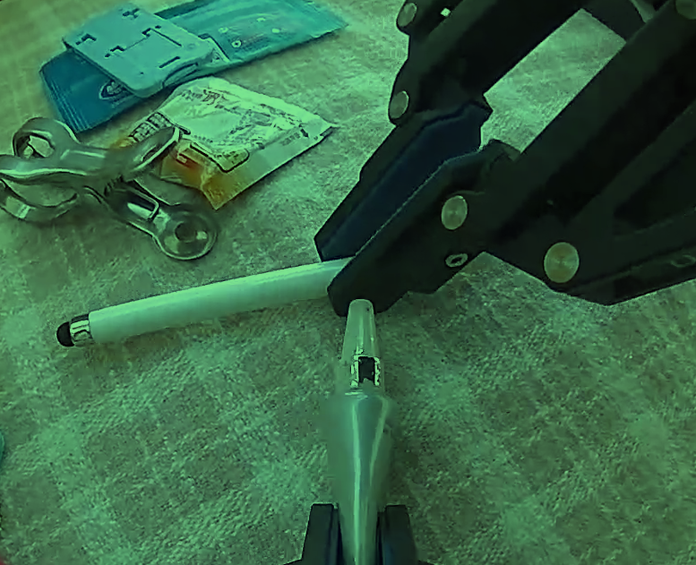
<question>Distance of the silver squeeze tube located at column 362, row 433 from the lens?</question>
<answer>0.11 m</answer>
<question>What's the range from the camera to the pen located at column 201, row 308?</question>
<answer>0.14 m</answer>
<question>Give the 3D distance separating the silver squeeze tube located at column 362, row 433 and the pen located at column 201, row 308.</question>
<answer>0.06 m</answer>
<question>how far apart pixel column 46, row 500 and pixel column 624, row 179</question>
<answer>0.15 m</answer>
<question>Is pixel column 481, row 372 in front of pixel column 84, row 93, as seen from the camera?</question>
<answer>yes</answer>
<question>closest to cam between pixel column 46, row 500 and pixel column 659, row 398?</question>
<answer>pixel column 46, row 500</answer>
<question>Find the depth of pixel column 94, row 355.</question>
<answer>0.14 m</answer>
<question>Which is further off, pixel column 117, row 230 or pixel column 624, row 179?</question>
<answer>pixel column 117, row 230</answer>
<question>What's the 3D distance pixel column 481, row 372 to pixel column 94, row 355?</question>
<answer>0.11 m</answer>
